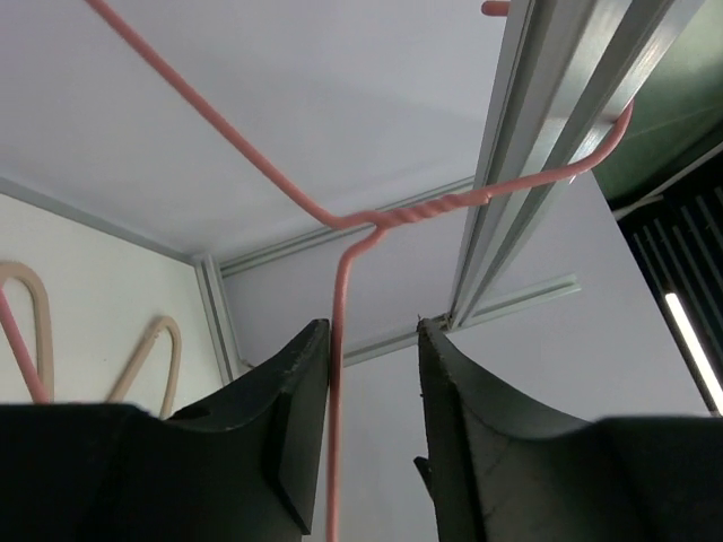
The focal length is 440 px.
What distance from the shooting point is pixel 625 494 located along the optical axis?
0.032m

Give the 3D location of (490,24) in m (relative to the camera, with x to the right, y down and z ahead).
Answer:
(0.155, -0.311, 0.550)

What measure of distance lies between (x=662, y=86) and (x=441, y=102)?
102.3 centimetres

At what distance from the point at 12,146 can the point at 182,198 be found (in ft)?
0.818

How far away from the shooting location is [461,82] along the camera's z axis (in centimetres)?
65.0

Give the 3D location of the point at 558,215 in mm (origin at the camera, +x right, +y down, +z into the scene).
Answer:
(445, -132, 1023)

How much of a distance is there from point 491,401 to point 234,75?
51.5 centimetres

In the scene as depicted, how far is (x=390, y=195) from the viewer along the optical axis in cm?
100.0

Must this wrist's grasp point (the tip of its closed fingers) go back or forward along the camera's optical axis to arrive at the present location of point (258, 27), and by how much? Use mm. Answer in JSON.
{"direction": "forward", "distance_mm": 296}

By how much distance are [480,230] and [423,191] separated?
2.628 ft

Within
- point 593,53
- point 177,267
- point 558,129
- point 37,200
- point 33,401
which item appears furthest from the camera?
point 177,267

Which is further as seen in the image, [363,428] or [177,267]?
[363,428]

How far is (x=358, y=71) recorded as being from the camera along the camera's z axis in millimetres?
553

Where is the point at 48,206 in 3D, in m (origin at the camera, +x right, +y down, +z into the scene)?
(-0.432, -0.089, 0.590)

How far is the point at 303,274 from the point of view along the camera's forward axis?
3.549 feet

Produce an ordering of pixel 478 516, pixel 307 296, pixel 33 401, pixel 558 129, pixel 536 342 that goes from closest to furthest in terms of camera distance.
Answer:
pixel 478 516 → pixel 558 129 → pixel 33 401 → pixel 536 342 → pixel 307 296

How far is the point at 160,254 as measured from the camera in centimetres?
82.8

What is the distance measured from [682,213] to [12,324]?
2.921m

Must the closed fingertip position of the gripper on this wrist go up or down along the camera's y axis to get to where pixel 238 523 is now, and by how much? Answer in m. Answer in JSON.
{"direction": "down", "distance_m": 0.018}

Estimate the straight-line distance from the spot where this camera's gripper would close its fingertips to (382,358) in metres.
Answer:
0.890

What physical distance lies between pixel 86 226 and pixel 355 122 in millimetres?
427

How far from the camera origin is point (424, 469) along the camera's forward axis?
2.458 feet

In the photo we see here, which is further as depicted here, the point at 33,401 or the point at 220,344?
the point at 220,344

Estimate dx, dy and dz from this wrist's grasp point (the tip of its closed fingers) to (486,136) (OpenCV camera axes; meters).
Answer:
(0.048, -0.075, 0.031)

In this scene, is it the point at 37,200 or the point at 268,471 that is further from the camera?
the point at 37,200

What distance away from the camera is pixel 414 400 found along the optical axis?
993mm

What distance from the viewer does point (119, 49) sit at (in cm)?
41.8
